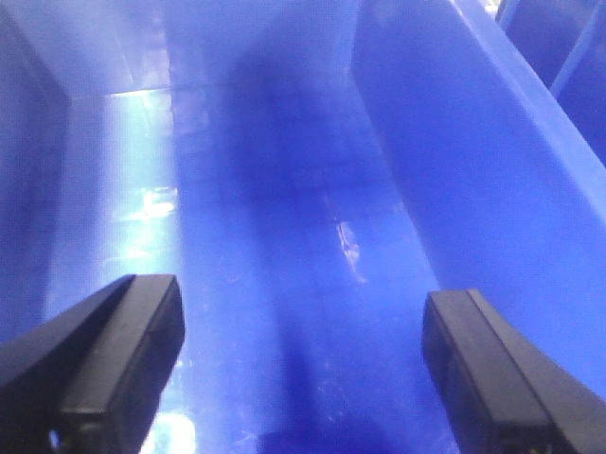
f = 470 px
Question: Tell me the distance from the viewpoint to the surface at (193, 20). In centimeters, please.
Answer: 40.7

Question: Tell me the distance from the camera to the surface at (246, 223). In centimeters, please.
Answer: 37.9

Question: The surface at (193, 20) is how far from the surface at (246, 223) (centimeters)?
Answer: 18.4

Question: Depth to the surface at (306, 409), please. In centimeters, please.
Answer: 29.9

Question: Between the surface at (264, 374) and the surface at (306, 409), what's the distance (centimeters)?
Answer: 3.5

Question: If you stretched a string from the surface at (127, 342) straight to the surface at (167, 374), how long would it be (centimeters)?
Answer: 2.0

